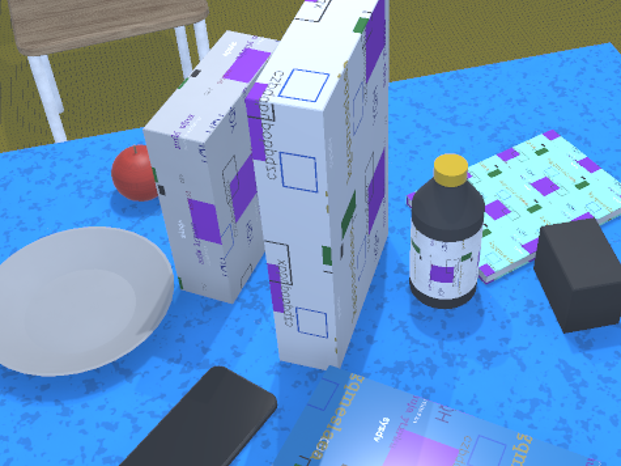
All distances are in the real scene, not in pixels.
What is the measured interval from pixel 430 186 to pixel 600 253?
0.175m

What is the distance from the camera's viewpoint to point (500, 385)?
0.806 m

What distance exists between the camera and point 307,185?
66.9 cm

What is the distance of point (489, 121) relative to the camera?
1.072 m

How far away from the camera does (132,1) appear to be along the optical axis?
7.065 feet

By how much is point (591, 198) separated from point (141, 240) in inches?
18.64

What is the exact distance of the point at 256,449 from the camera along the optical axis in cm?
77.7

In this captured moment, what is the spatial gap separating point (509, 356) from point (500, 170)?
0.245 m

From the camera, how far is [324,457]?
731 mm

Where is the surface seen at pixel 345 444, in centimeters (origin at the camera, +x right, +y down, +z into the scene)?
(2.9, 17.2, 73.9)

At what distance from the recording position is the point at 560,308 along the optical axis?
838 millimetres

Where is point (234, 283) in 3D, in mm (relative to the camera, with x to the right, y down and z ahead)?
(-73, 49, 884)

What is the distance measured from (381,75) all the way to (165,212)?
233 mm

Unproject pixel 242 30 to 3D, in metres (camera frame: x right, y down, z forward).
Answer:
(-0.216, -0.642, 2.884)

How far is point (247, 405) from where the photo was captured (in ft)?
2.623

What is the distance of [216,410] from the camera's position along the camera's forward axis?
79.8 cm
